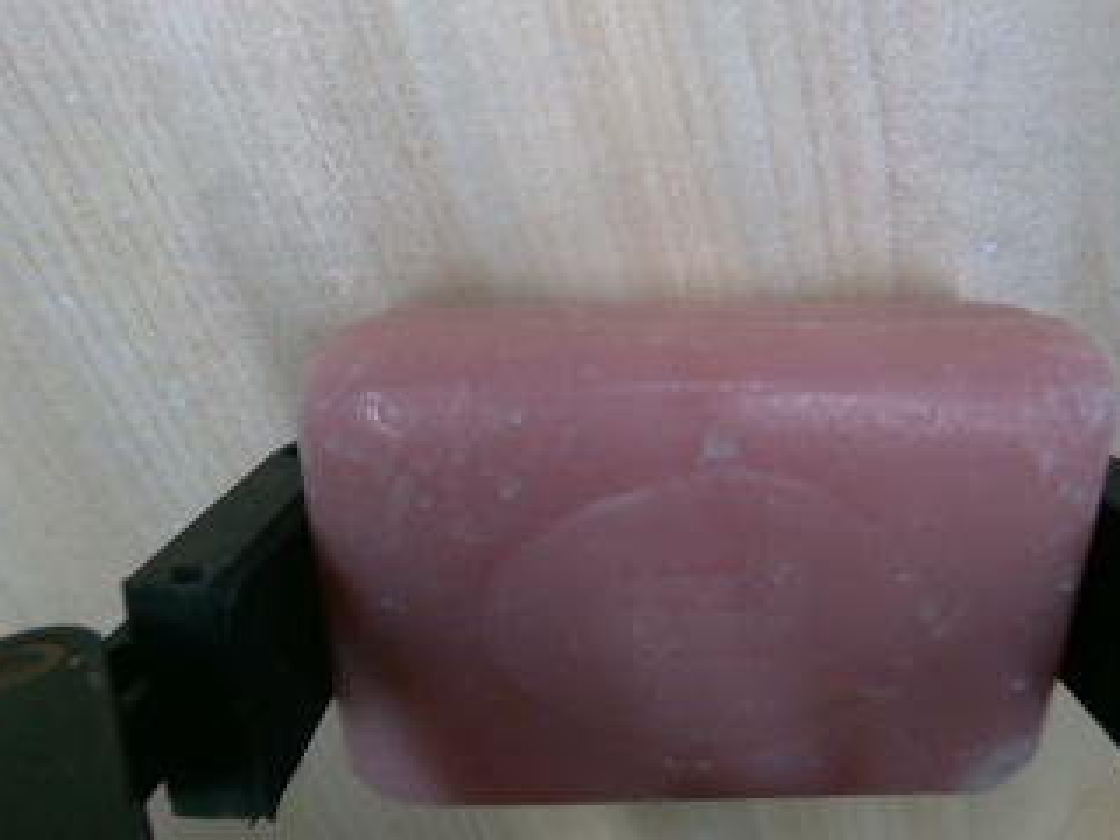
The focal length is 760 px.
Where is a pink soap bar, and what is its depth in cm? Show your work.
Position in the image: (705, 526)
Opposite edges: (320, 553), (1083, 553)
Size in pixels = 1083 - 320 = 763 px
Real size ≈ 7.1 cm
Depth = focal length · real size / size in pixels = 760 · 7.1 / 763 = 7.1 cm
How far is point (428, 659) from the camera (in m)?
0.074
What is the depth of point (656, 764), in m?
0.079
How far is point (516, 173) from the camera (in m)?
0.086
